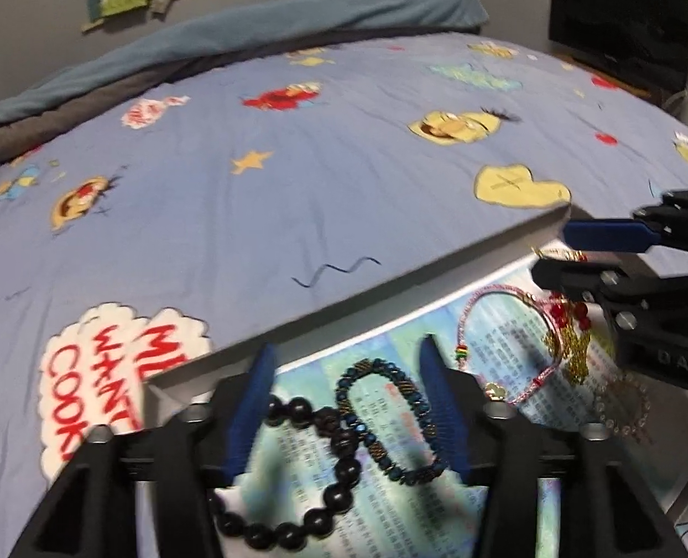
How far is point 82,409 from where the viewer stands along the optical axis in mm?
162

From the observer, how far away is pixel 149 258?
257 millimetres

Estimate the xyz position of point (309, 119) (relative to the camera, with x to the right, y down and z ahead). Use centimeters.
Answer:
(-4.6, -20.8, 40.9)

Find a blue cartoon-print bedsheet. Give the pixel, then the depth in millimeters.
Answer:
[293, 185], 307 millimeters

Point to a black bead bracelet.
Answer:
(305, 472)

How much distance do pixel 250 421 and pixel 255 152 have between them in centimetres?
34.1

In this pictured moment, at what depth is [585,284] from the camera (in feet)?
0.389

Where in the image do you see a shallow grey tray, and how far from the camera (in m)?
(393, 279), 0.176 m

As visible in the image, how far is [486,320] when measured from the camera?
0.619 feet

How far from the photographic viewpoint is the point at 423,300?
195mm

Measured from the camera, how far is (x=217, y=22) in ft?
2.164

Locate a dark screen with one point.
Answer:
(625, 25)

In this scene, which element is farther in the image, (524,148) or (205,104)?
(205,104)

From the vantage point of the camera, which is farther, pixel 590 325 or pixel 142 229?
pixel 142 229

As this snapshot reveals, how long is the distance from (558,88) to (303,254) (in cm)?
58.1

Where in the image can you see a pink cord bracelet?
[509,340]

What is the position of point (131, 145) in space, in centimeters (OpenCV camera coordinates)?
(-33.6, -20.5, 42.9)

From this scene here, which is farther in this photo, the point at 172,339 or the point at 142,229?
the point at 142,229

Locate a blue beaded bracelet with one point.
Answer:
(387,428)

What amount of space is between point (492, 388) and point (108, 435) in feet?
0.559

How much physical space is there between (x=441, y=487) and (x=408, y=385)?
0.057 m

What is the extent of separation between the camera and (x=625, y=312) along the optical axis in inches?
3.57

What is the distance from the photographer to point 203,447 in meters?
0.069
